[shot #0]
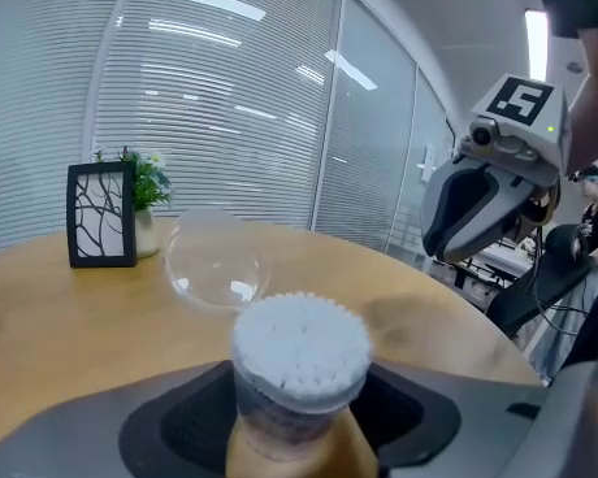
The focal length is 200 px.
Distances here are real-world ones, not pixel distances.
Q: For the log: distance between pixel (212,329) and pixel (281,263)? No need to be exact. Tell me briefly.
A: I get 20 centimeters.
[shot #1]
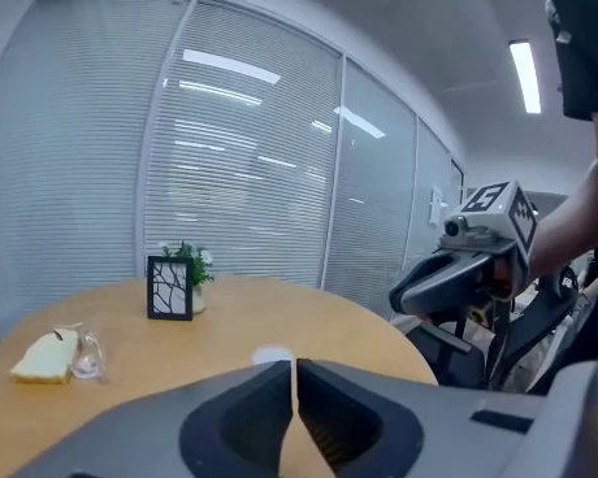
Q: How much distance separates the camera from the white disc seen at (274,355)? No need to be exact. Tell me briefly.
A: Roughly 34 centimeters from the viewpoint.
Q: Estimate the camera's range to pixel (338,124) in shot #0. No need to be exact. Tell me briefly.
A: Roughly 114 centimeters from the viewpoint.
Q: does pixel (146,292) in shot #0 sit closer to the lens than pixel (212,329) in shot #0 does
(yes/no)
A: No.
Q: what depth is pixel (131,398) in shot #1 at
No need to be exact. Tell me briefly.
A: Its depth is about 17 centimeters.
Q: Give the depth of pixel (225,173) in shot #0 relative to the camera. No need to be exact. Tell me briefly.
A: It's 84 centimeters away.
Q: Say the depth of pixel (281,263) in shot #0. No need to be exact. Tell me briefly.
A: Looks like 35 centimeters.
